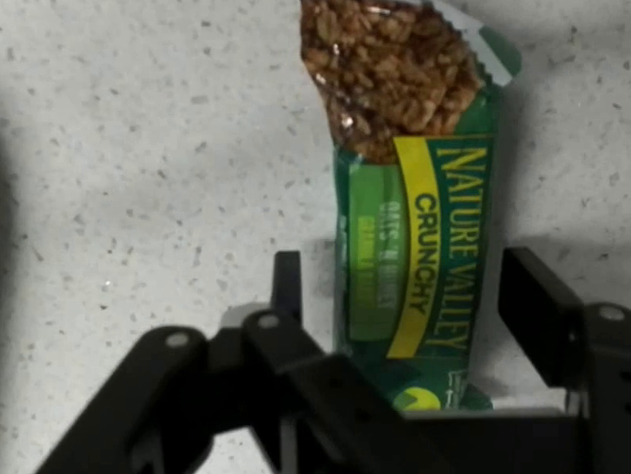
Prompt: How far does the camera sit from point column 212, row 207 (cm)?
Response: 17.4

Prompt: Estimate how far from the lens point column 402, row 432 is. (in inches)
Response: 3.3

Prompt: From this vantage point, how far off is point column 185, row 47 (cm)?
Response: 15.5

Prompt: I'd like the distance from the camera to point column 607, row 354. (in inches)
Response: 4.2

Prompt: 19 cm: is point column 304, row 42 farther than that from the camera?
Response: No

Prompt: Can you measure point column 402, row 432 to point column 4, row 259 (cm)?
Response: 15.0

